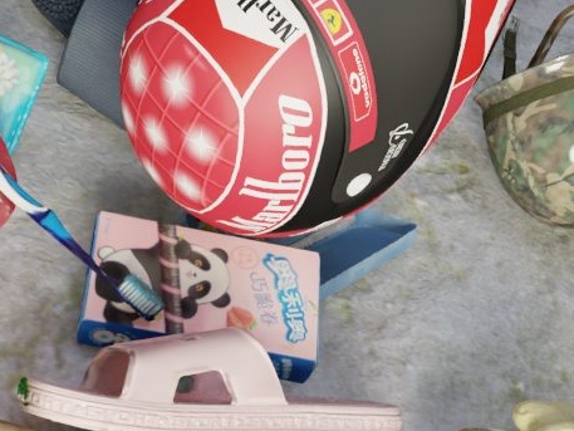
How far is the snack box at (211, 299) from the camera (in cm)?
75.3
